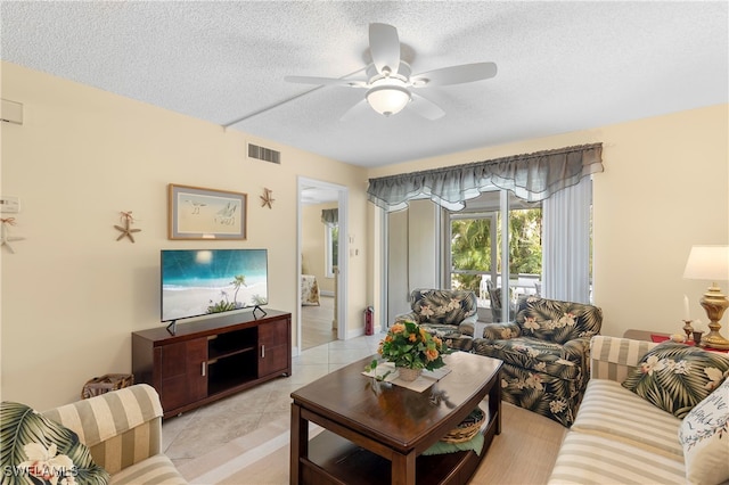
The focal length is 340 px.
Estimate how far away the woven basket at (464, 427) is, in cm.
189.0
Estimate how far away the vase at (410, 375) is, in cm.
205.1
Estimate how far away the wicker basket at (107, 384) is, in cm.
246.3
